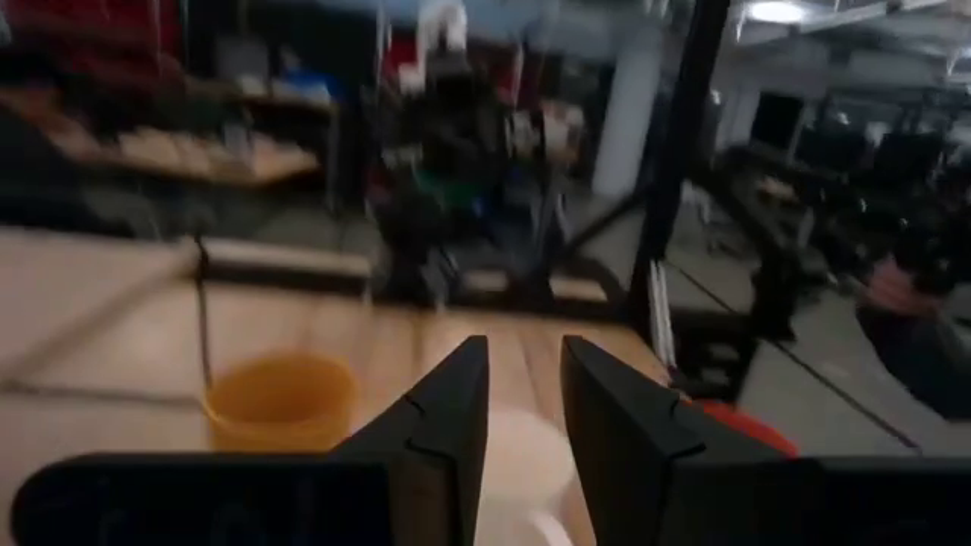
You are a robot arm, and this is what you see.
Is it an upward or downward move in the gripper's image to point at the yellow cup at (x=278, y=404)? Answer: Move down in the image.
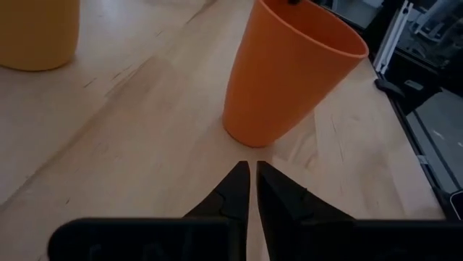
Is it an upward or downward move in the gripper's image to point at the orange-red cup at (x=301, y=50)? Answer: Move up in the image.
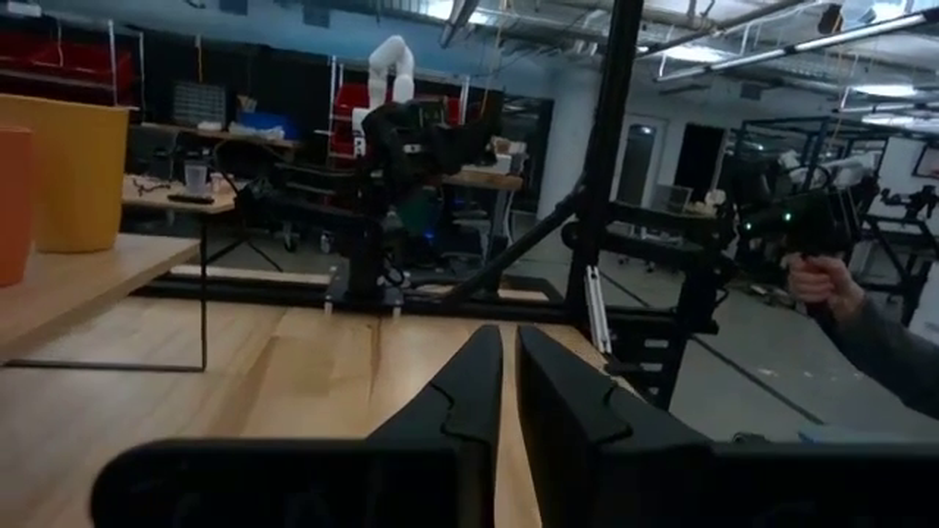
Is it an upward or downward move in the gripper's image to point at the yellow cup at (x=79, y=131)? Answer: Move up in the image.
